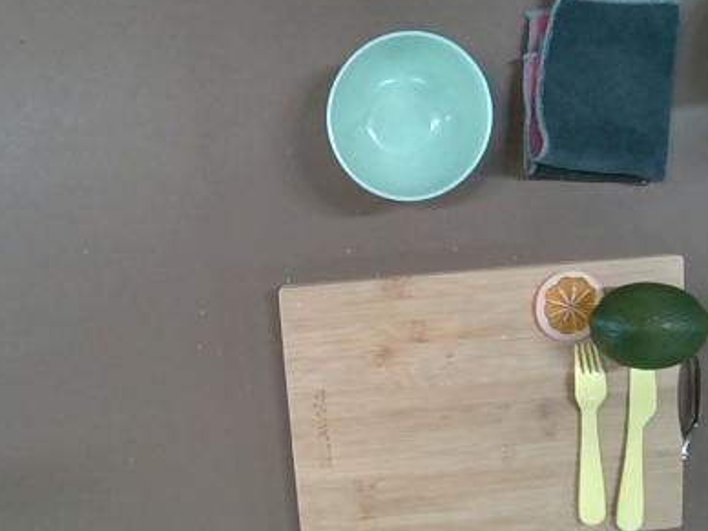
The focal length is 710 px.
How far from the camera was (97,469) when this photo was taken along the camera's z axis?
23.14 inches

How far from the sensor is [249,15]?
21.87 inches

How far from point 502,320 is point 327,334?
143 mm

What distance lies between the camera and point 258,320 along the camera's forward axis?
1.908 feet

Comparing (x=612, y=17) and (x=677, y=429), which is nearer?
(x=612, y=17)

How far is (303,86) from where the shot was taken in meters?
0.564

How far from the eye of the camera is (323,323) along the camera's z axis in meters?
0.572

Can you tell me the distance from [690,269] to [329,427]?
1.072ft

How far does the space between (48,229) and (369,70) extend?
28.6 cm

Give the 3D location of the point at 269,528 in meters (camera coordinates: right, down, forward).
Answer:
(-0.074, 0.229, 0.602)

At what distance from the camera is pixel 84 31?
0.549m

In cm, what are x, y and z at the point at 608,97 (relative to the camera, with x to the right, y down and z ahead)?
(19.5, -12.9, 55.9)

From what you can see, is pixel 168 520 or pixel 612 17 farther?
pixel 168 520

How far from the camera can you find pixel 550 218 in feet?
1.924

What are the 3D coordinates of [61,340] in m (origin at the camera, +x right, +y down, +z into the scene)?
(-0.245, 0.062, 0.574)

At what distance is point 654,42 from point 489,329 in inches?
10.00

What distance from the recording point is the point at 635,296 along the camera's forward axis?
53.5 cm

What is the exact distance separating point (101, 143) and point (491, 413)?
1.269ft

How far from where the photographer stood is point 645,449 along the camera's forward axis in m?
0.599

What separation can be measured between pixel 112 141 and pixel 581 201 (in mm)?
381
